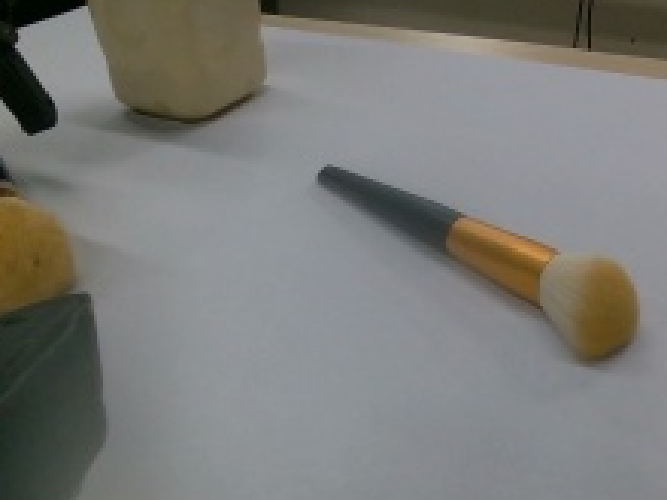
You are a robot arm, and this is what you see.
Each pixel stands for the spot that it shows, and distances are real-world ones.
How much distance lies between the point at (10, 243) and the point at (380, 410), point to point?
approx. 6.0 inches
Is the point at (10, 243) farther from the camera than the point at (501, 7)? Yes or no?
no
Find how much deeper the point at (150, 95) is than the point at (498, 319) in this image.
approx. 6.9 inches
Give the depth of the point at (77, 34) relative to the camera.
approx. 24.2 inches
From the point at (498, 319), how far is the point at (77, 34)?
approx. 20.8 inches
Camera distance of the point at (186, 292)?
approx. 10.5 inches
